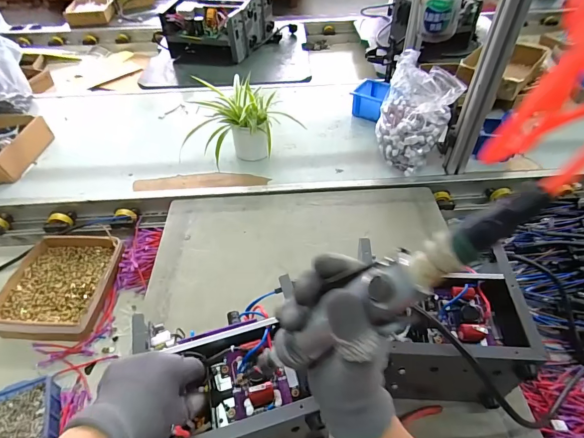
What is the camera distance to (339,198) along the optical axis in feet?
2.626

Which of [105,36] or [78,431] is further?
[105,36]

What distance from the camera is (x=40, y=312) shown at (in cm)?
68.4

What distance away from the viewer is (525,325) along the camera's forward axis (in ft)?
1.366

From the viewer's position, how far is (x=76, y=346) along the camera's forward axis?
0.659m

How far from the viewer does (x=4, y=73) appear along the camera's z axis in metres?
1.103

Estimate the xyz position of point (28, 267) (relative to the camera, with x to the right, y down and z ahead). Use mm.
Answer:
(-548, 101, 749)

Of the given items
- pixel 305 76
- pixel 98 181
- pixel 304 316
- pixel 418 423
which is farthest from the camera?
pixel 305 76

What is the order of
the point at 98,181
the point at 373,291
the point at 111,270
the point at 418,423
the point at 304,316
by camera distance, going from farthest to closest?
the point at 98,181
the point at 111,270
the point at 418,423
the point at 304,316
the point at 373,291

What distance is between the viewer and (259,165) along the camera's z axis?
0.896m

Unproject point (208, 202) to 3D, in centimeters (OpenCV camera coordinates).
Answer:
(-18.9, -3.7, 80.8)

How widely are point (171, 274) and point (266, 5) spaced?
117.9 cm

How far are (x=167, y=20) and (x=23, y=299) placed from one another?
1012 mm

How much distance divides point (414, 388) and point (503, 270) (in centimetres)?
20.6

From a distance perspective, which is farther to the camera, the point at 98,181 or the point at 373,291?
the point at 98,181

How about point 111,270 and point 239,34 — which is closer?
point 111,270

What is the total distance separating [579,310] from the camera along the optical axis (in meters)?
0.642

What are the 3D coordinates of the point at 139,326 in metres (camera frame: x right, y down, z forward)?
(-0.190, 0.134, 0.443)

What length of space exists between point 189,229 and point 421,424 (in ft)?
1.792

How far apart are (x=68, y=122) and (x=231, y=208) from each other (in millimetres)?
650

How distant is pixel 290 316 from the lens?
286 mm

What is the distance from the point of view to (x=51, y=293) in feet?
2.350

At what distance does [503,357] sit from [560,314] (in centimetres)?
35.1
